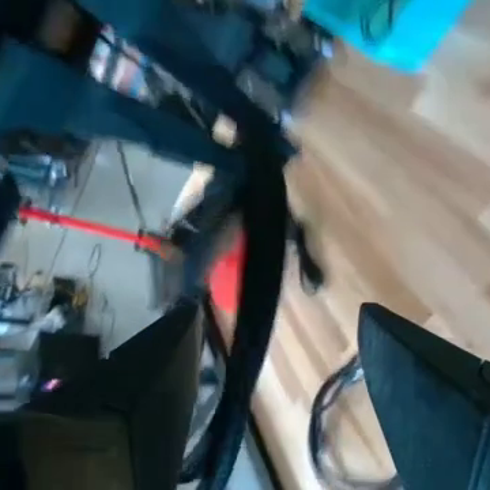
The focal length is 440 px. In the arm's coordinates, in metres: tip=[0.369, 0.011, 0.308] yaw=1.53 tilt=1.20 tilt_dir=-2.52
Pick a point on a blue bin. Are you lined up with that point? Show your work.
Blue bin: pixel (398, 38)
Going straight down, the gripper lands: right of the image
Error right in the image ≈ -0.086 m
Error up in the image ≈ 0.358 m
Image right, in the arm's axes = (cos(yaw), sin(yaw)) = (cos(1.53), sin(1.53)) = (0.041, 0.999)
Image up, in the arm's axes = (-sin(yaw), cos(yaw)) = (-0.999, 0.041)
Move = error right * image right + error up * image up = -0.086 * (0.041, 0.999) + 0.358 * (-0.999, 0.041) = (-0.361, -0.071) m
Target = tip + move = (0.369, 0.011) + (-0.361, -0.071) = (0.008, -0.060) m
Distance to move = sqrt((-0.361)^2 + (-0.071)^2) = 0.368 m
Lined up (within 0.02 m)? 0.368 >= 0.02, so no
